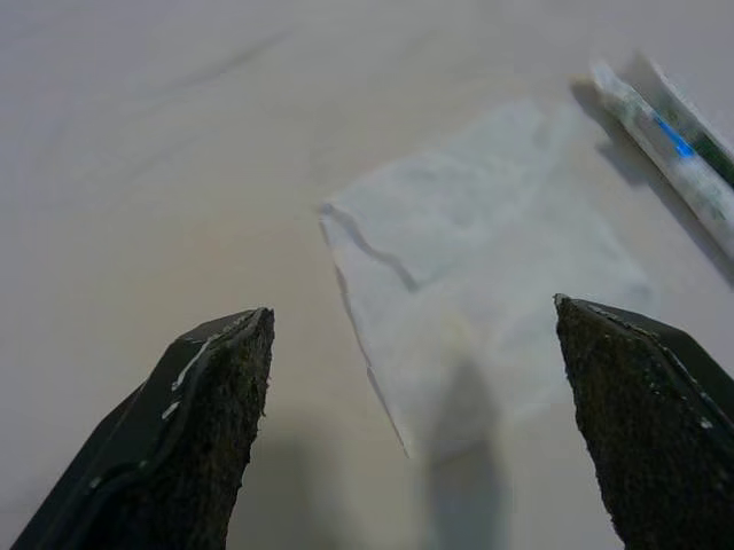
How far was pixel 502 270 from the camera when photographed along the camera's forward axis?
0.521ft

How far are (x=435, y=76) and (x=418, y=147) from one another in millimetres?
43

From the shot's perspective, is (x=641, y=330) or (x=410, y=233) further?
(x=410, y=233)

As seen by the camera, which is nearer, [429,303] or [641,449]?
[641,449]

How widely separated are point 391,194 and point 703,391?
0.420 feet

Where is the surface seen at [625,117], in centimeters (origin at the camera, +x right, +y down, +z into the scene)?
(10.2, -6.4, 18.4)

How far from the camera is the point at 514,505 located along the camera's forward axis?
0.421 feet

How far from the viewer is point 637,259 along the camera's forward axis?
0.532 ft

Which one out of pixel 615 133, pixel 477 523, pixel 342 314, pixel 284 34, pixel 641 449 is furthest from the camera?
pixel 284 34

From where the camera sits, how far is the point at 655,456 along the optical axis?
0.07 metres

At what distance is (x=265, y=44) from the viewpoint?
0.22 metres

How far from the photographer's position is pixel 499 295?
0.508ft

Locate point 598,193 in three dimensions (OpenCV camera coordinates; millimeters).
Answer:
(85, -32, 174)

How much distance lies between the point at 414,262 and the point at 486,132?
0.222ft

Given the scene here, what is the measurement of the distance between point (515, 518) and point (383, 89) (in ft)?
0.56

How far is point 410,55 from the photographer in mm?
211

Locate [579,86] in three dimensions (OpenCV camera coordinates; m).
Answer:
(0.089, -0.082, 0.198)

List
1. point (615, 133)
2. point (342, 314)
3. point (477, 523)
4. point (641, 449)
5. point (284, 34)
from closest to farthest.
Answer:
point (641, 449), point (477, 523), point (342, 314), point (615, 133), point (284, 34)

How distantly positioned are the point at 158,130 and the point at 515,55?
6.32 inches

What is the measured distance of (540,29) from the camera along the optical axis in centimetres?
21.5

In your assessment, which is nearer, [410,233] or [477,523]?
[477,523]

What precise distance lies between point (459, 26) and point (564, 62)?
0.05 m

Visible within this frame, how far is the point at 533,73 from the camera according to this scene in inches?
7.96
